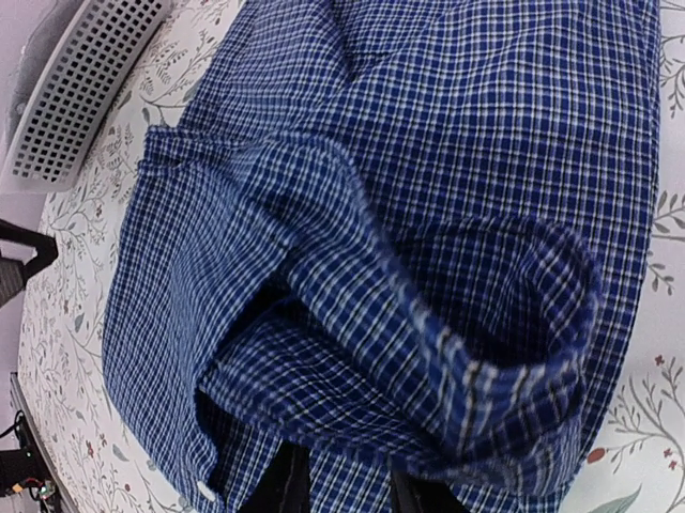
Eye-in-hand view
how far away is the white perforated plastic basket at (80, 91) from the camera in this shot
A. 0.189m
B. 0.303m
B.

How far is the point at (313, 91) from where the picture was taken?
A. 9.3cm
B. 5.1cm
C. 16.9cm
C.

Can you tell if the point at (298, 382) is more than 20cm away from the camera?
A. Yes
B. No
B.

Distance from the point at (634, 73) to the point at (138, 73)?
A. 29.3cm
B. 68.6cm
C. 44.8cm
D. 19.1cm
C.

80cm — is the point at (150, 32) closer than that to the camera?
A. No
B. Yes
B.

